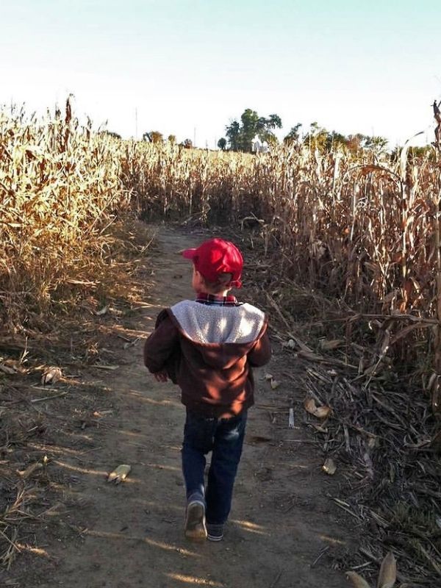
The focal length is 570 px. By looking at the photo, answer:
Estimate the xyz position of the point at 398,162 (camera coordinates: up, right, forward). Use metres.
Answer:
(1.10, 1.49, 4.76)

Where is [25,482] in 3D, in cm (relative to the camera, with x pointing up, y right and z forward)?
(-93, -96, 281)

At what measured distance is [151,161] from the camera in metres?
12.0

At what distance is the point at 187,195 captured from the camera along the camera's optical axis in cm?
1177

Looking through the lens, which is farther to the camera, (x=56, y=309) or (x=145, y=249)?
(x=145, y=249)

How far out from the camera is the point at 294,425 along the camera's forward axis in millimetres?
3748

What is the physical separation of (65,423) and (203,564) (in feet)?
4.84

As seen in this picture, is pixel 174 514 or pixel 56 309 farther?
pixel 56 309

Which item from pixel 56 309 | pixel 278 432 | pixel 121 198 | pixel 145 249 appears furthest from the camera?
pixel 121 198

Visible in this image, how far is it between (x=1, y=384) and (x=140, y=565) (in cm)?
196

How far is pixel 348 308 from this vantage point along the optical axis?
5.01 metres

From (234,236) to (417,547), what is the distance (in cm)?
796

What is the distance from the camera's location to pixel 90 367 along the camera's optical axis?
4.34 meters

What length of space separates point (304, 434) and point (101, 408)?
135 cm

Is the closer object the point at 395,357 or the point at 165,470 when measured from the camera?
the point at 165,470

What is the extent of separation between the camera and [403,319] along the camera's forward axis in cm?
348

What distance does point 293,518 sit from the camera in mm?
2762

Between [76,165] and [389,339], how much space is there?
4.16 meters

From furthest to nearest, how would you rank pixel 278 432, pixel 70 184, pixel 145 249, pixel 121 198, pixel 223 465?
pixel 121 198, pixel 145 249, pixel 70 184, pixel 278 432, pixel 223 465

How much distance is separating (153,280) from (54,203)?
60.4 inches

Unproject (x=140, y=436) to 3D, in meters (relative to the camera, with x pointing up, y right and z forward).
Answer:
(-0.87, -0.49, 3.47)

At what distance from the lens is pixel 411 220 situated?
13.9ft

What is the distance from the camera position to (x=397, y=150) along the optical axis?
484 centimetres
